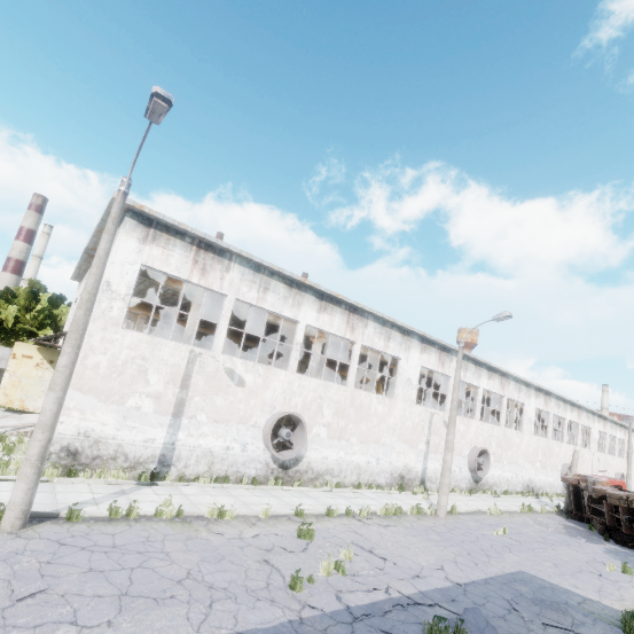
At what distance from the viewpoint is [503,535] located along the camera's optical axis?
1637cm

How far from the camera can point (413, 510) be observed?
1698cm

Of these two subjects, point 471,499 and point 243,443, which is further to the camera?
point 471,499

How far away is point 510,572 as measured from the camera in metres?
11.8

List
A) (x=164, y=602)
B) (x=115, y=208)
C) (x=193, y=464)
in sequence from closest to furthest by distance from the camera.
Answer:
1. (x=164, y=602)
2. (x=115, y=208)
3. (x=193, y=464)

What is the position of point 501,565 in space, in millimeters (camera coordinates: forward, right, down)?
(12294, 6288, 8518)

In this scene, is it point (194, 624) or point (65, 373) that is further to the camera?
point (65, 373)

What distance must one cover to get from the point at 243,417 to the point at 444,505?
34.7 ft

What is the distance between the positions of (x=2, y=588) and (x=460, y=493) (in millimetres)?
26945

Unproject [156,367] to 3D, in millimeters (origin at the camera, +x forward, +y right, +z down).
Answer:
(14252, -6342, 2019)

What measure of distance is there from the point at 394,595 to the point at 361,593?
0.87 meters

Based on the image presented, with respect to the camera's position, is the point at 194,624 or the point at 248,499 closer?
the point at 194,624

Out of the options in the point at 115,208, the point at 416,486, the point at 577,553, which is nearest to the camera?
the point at 115,208

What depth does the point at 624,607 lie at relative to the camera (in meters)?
10.6

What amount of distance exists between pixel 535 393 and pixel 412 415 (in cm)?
1857

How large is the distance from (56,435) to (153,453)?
3314mm

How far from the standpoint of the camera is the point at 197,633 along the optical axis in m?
5.79

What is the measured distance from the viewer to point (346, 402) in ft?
66.4

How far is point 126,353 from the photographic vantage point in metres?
13.6

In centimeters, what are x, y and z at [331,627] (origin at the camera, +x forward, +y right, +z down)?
(672, 28, 592)

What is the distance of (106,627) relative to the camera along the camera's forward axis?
18.0 ft

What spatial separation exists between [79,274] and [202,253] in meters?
16.7

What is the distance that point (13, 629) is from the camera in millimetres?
5040
